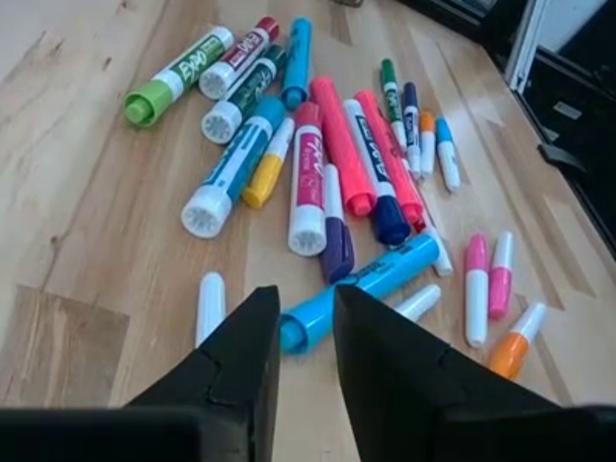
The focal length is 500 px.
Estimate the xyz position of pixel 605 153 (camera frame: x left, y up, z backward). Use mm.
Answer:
(-460, 121, -809)

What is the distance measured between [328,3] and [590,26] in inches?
20.18

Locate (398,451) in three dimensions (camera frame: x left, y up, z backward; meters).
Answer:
(-0.013, -0.032, -0.073)

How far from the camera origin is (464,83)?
54.9cm

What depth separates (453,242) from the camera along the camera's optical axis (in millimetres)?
324

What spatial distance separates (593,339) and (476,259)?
3.81 inches

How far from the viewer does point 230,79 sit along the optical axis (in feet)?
0.952

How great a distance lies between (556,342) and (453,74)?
0.341 meters

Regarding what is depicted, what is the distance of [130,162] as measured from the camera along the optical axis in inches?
9.05

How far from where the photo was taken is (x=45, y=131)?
0.709 feet

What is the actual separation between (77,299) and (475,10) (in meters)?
0.696

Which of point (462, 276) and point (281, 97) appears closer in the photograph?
point (462, 276)

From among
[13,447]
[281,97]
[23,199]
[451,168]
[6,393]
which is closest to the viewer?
[13,447]

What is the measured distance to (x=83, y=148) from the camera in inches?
8.70

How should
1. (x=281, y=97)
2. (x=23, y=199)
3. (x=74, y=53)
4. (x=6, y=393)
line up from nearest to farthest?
(x=6, y=393) → (x=23, y=199) → (x=74, y=53) → (x=281, y=97)

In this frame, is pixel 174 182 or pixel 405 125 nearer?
pixel 174 182

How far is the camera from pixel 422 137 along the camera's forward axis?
385 mm

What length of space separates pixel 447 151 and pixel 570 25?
0.559 metres

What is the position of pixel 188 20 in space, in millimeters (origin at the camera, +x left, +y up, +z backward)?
(86, 151, -349)

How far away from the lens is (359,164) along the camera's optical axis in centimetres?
30.1

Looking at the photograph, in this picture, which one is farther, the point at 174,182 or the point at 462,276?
the point at 462,276

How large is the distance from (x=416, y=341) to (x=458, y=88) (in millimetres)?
498

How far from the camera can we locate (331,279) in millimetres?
238
